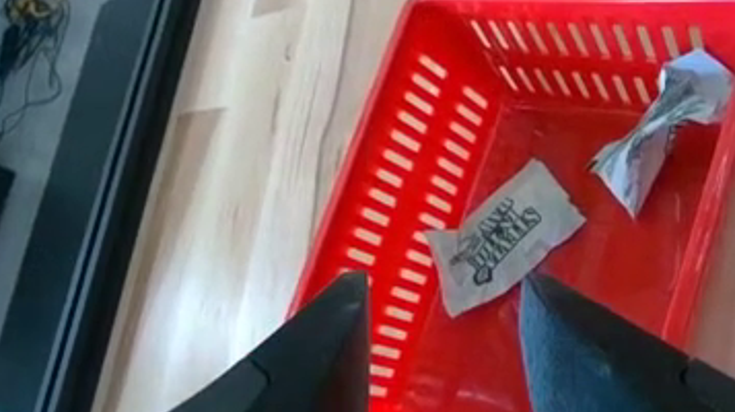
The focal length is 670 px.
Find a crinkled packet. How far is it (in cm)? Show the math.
Pixel: (624, 165)
Opposite edges: (610, 186), (719, 62)
Apparent size = sqrt((719 - 610)**2 + (186 - 62)**2) = 165 px
True size ~ 4.9 cm
Distance = focal length * true size / apparent size = 670 * 4.9 / 165 = 19.9 cm
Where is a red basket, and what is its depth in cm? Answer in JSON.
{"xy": [519, 69], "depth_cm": 23.2}
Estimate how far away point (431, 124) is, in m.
0.23
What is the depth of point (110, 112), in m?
2.14
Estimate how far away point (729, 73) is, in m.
0.18
